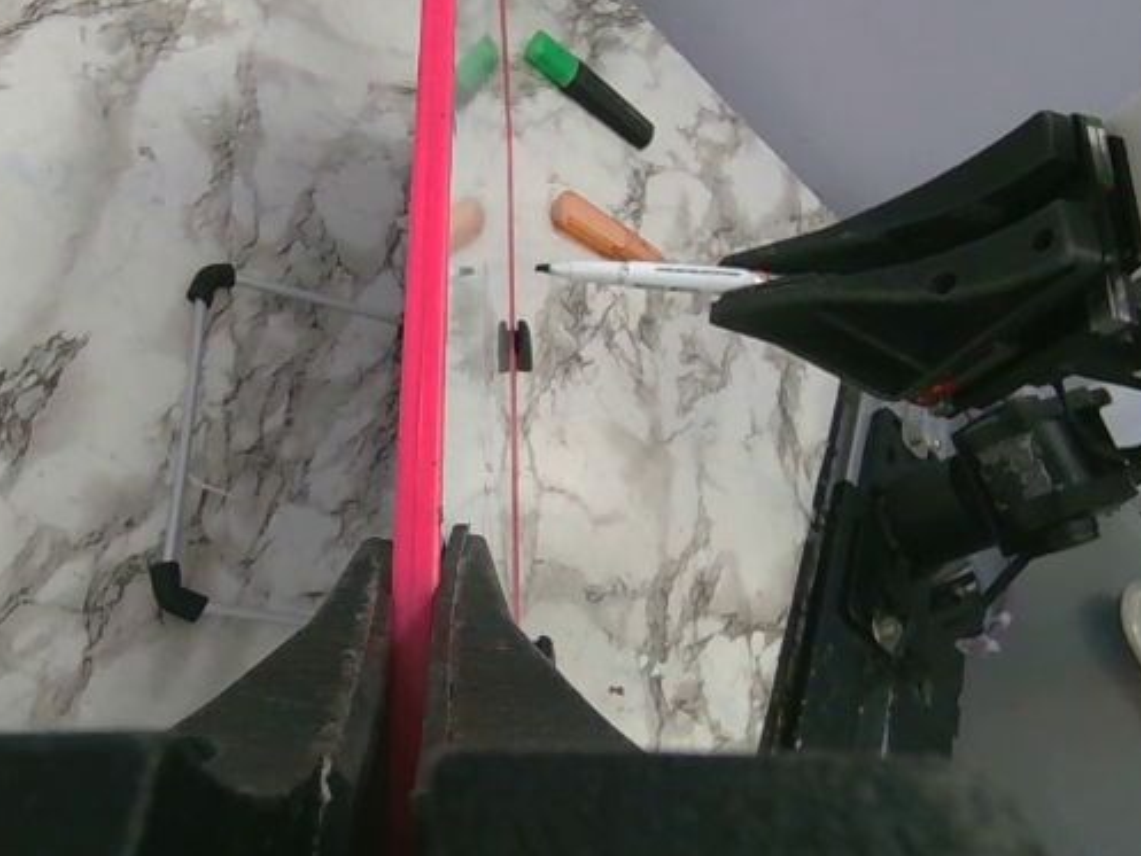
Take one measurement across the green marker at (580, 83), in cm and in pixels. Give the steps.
Physical size ~ 10.6 cm
Edge pixels: (531, 42), (651, 142)
Size in the image = sqrt((651 - 531)**2 + (142 - 42)**2) = 156 px
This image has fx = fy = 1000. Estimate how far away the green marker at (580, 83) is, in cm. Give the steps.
Distance = focal length * physical size / size in the image = 1000 * 10.6 / 156 = 67.9 cm
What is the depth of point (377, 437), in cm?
44.5
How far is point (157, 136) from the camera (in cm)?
44.4
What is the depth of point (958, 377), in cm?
36.1
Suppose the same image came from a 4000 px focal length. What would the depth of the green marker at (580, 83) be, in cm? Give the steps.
Distance = focal length * physical size / size in the image = 4000 * 10.6 / 156 = 271.8 cm
